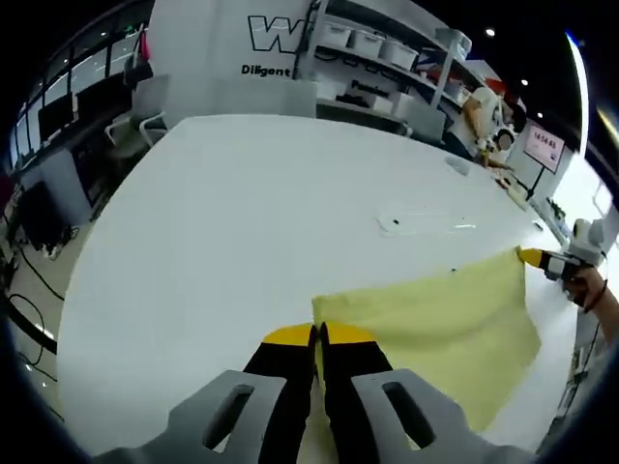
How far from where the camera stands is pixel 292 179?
1.105 feet

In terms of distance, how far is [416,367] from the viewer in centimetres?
13.5

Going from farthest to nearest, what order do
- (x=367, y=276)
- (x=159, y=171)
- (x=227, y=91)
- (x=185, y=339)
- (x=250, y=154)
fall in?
(x=227, y=91) → (x=250, y=154) → (x=159, y=171) → (x=367, y=276) → (x=185, y=339)

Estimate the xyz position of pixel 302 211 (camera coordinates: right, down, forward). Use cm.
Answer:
(-1.7, -2.9, 28.0)

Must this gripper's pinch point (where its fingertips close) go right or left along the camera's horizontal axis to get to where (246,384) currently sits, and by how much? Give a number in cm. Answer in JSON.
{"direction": "left", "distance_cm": 2.0}

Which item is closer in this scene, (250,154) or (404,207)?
(404,207)

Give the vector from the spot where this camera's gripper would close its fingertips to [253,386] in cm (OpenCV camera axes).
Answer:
(-1.7, -0.1, -7.4)

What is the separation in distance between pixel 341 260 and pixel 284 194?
13.6 cm

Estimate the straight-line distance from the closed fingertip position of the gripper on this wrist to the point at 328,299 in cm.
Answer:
7.0

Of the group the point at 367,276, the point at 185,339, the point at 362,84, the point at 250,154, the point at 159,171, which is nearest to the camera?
the point at 185,339

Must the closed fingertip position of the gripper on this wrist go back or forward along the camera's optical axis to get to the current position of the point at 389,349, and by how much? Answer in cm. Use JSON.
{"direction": "forward", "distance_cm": 2.5}

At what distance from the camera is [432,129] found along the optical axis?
190.3 cm

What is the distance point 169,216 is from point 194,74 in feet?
7.029

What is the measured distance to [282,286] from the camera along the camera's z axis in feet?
0.632

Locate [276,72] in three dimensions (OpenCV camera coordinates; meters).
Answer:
(-0.413, -1.730, 1.694)

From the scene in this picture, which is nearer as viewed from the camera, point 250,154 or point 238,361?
point 238,361

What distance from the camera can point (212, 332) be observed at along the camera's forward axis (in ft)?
0.473

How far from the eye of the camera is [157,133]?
1145 mm

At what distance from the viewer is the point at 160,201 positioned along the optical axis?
0.788 ft

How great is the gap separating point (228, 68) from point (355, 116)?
5.087 feet

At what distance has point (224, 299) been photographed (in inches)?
6.67

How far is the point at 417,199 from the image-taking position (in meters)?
0.384

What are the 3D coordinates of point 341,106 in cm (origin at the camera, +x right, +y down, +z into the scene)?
(25.2, -114.5, 161.6)

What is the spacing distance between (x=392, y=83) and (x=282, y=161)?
271.3cm

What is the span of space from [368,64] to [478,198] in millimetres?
2330

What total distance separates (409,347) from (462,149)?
168.7cm

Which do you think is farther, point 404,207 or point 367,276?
point 404,207
